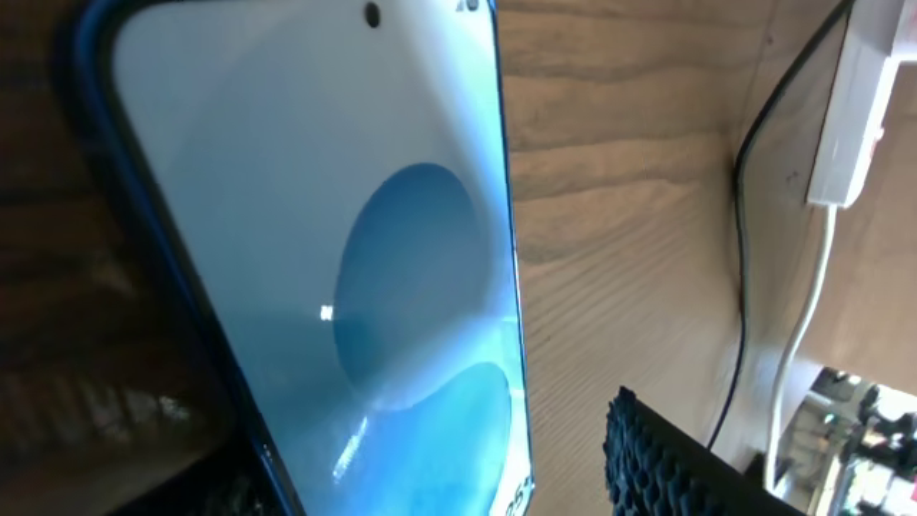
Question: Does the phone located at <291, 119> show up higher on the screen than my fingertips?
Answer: Yes.

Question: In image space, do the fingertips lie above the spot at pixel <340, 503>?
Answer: Yes.

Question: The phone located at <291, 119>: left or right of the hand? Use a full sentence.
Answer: To grasp the phone located at <291, 119>, the jaws have to slide left.

